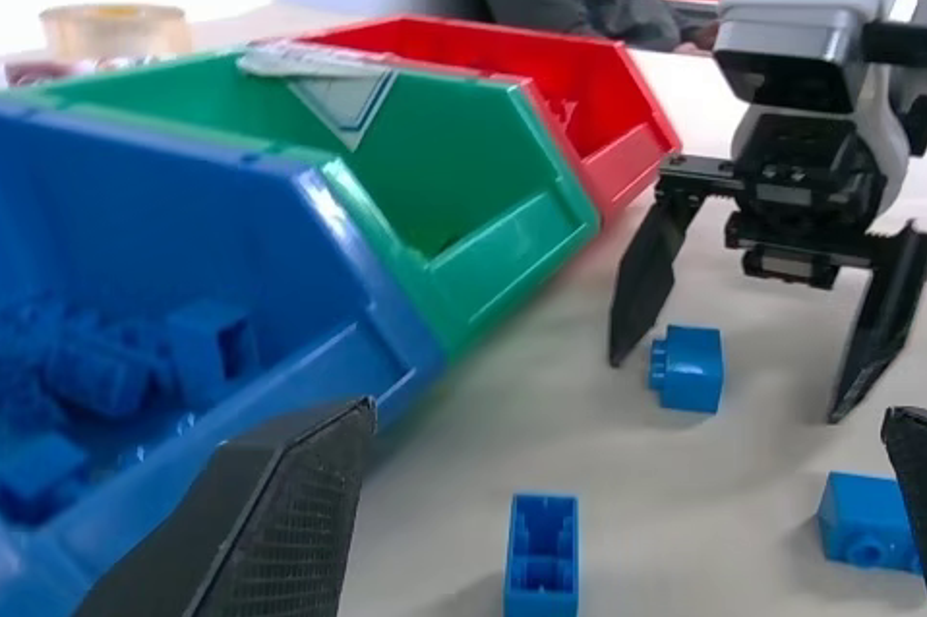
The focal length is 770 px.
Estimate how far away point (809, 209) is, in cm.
27.6
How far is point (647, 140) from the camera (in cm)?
38.5
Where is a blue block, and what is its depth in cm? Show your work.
Pixel: (542, 556)
Edges: (506, 573), (577, 573)
Size in the image = 577 - 506 = 71 px
Actual size ≈ 1.6 cm
Distance from the camera = focal length · actual size / size in the image = 770 · 1.6 / 71 = 17.4 cm
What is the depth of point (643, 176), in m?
0.363
